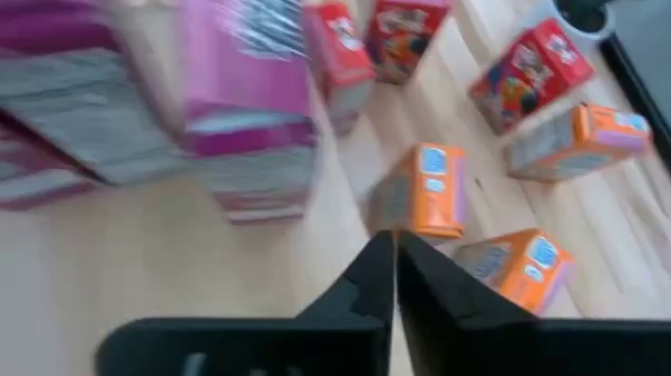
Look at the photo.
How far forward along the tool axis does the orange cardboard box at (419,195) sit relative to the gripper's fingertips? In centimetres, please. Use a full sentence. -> To be level with the orange cardboard box at (419,195), the gripper must still advance 15.0 centimetres.
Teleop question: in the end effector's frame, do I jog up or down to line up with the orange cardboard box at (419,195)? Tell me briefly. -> Shift down.
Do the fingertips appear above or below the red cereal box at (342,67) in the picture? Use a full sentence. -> In the picture, the fingertips are below the red cereal box at (342,67).
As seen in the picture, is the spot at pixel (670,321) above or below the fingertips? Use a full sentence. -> The spot at pixel (670,321) appears below the fingertips in the picture.
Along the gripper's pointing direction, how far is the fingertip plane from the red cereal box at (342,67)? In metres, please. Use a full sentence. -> Projected onto the approach axis, the distance from the fingertips to the red cereal box at (342,67) comes to 0.198 metres.
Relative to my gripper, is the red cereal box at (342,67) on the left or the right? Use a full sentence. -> Measured against the claw, the red cereal box at (342,67) lies left.
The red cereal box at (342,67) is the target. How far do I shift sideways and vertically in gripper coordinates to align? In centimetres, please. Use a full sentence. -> Move the gripper 2.5 centimetres to the left and 4.3 centimetres up.
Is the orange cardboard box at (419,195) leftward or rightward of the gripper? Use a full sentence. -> With respect to the fingers, the orange cardboard box at (419,195) is located on the right.
